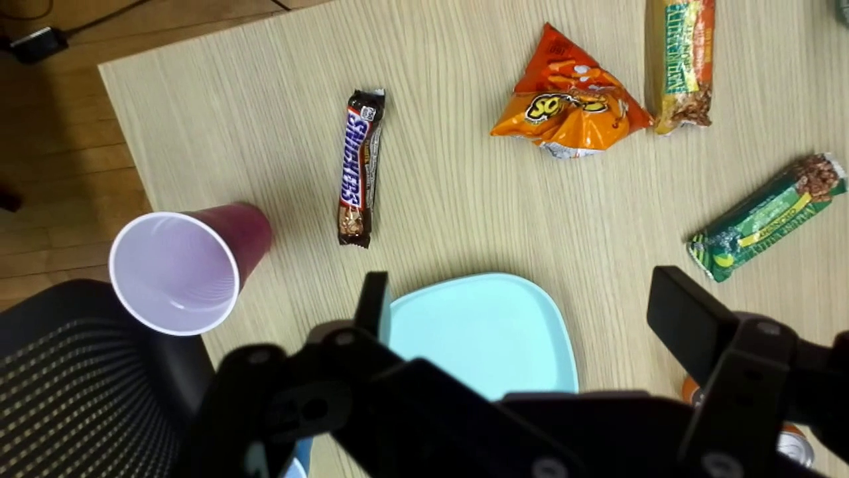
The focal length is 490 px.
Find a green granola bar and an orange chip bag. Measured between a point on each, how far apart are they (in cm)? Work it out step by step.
Green granola bar: at (794, 196), depth ≈ 40.5 cm
Orange chip bag: at (573, 110), depth ≈ 36.7 cm
Offset across the image ≈ 20.4 cm
Depth offset = 40.5 − 36.7 = 3.8 cm
Distance = √(offset across the image² + depth offset²) = √(20.4² + 3.8²) = 20.8 cm
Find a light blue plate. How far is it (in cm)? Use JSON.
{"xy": [479, 322], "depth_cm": 47.0}
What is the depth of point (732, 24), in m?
0.397
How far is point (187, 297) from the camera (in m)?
0.388
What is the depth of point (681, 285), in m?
0.144
